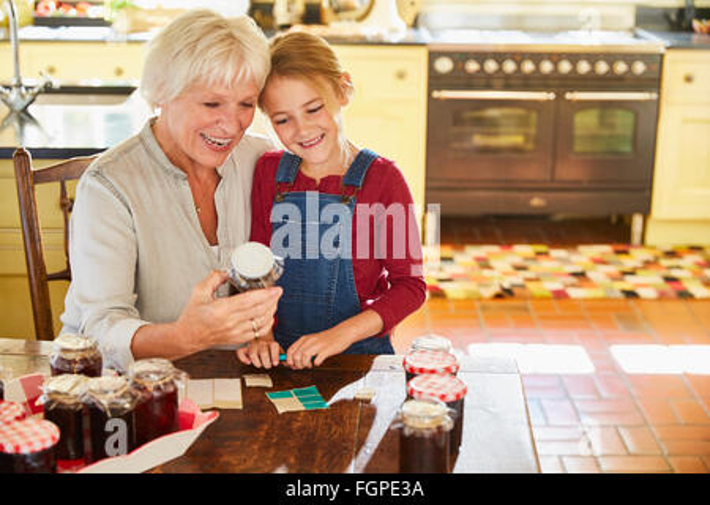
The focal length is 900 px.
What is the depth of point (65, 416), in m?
1.276
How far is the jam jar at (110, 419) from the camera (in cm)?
127.3
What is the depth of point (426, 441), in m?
1.208
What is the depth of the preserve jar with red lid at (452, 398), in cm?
131.6
